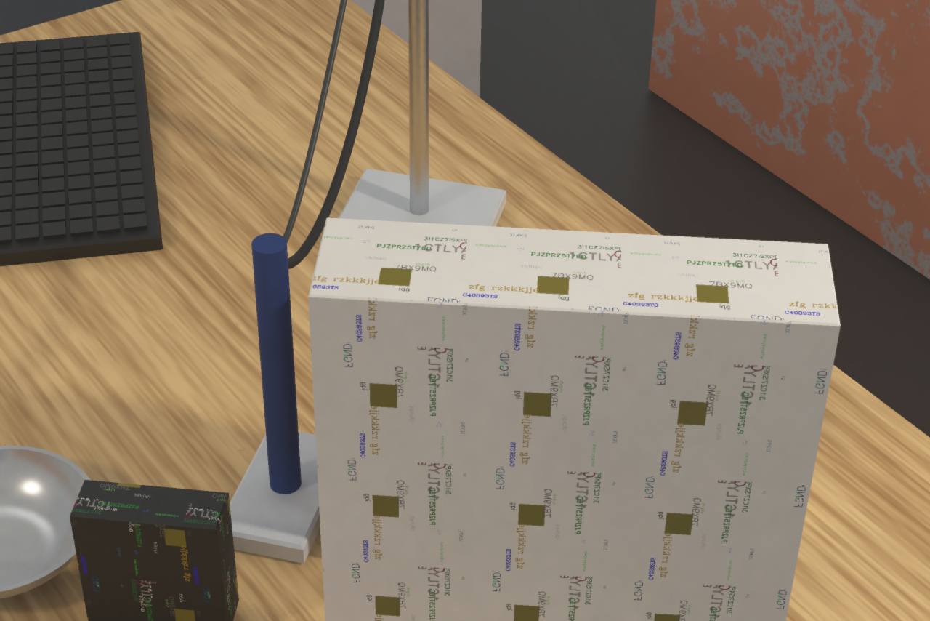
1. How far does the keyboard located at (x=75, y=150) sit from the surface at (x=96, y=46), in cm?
approximately 15.9 cm
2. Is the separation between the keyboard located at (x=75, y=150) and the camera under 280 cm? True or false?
true
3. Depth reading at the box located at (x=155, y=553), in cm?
approximately 94.4 cm
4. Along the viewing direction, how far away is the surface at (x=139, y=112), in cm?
approximately 138.6 cm
